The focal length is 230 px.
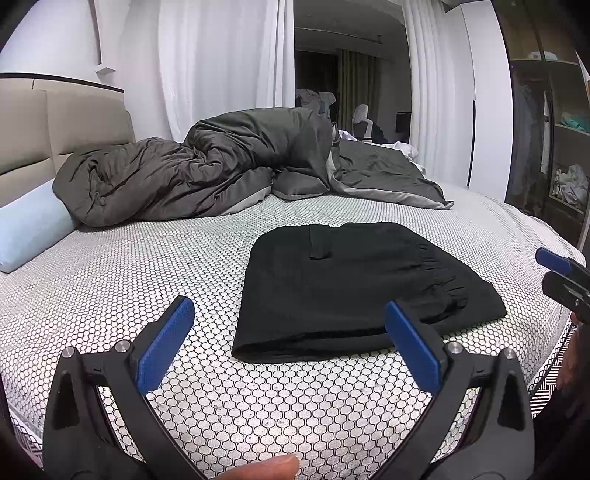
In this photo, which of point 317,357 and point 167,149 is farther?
point 167,149

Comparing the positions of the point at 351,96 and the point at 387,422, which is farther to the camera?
the point at 351,96

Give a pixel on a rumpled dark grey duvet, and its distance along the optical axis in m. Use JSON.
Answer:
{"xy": [207, 170], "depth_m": 0.682}

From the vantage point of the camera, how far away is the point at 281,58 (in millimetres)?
1710

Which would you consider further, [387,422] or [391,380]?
[391,380]

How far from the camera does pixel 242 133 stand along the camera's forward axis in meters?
0.880

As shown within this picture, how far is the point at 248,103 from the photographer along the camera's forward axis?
191.6 centimetres

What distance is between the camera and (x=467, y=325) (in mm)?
203

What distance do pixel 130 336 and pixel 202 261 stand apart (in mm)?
206

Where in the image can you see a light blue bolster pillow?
[30, 225]

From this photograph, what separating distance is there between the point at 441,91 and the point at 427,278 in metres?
3.106

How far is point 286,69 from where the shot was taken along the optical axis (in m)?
1.792

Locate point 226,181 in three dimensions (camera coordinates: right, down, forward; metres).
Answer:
(-0.198, -0.189, 0.708)

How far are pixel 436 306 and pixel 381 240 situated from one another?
165 millimetres

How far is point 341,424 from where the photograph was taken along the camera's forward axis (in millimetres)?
134

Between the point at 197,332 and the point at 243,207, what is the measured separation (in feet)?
1.686

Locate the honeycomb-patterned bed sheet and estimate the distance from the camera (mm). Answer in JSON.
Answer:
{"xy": [129, 277], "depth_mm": 335}

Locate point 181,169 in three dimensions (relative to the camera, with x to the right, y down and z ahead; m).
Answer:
(-0.332, -0.219, 0.639)

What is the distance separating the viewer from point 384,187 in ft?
2.570

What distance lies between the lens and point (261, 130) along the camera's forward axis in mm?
868
